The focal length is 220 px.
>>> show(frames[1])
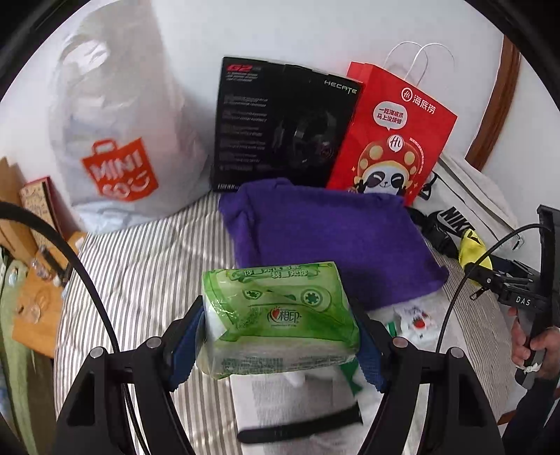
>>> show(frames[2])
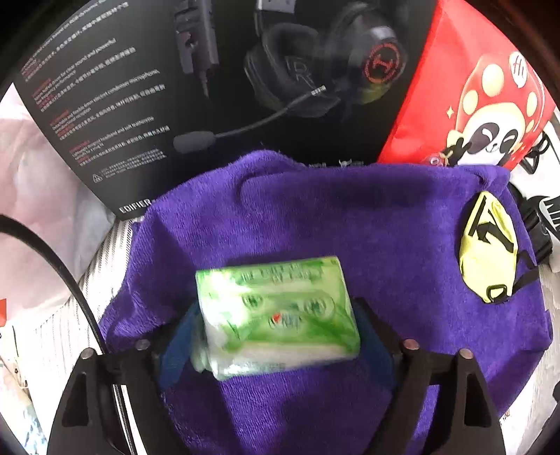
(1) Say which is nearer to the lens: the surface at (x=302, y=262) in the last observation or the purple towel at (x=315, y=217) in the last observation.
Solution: The surface at (x=302, y=262) in the last observation.
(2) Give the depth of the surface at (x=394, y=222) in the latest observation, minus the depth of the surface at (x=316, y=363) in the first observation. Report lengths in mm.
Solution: 49 millimetres.
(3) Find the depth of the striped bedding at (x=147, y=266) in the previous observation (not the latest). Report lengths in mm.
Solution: ~253 millimetres.
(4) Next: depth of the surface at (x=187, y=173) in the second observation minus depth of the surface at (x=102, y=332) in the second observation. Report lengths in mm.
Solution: ~44 millimetres.
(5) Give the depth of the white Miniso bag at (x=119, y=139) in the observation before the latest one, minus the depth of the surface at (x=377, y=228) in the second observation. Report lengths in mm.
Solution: 23 millimetres.
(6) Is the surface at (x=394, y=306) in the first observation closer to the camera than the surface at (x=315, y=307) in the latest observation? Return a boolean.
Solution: False
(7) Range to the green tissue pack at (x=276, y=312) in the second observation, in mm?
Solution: ~92 millimetres.
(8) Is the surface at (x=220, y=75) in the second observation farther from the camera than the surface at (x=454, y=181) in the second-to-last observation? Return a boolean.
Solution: False
